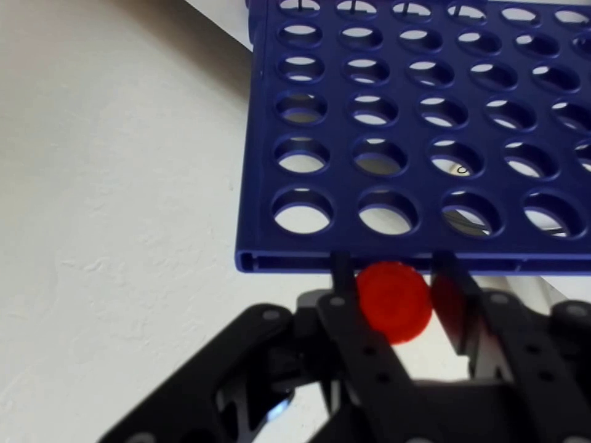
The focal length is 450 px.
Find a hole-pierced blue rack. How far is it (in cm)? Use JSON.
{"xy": [489, 120], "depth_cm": 21.6}
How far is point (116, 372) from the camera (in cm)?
25.3
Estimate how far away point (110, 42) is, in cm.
30.7
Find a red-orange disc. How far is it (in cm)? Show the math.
Pixel: (396, 306)
Endpoints: (388, 262), (402, 342)
Apparent size = √((402 − 388)² + (342 − 262)²) = 81 px
Real size ≈ 2.9 cm
Distance from the camera = focal length × real size / apparent size = 450 × 2.9 / 81 = 16.1 cm
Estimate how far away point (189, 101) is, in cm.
33.8
